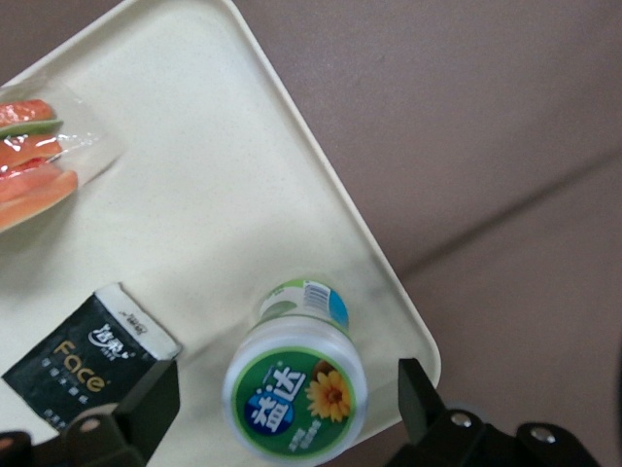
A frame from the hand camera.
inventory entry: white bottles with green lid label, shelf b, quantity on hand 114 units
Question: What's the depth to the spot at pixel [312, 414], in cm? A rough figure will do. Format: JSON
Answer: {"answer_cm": 13}

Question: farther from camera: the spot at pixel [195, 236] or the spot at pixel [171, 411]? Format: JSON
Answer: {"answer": "spot at pixel [195, 236]"}

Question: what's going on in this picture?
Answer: a black gripper is over a cream tray holding a white bottle with a green label on its lid, a dark packet marked face, and something orange and green in clear plastic.

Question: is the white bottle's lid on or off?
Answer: it's on

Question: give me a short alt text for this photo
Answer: a few small packaged items on a pale tray, seen from a gripper's camera.

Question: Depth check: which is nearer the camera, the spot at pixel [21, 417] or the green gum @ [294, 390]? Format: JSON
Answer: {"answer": "green gum @ [294, 390]"}

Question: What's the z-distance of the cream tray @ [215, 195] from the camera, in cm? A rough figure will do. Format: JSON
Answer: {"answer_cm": 21}

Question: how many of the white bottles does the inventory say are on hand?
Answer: the inventory lists 114 units on hand.

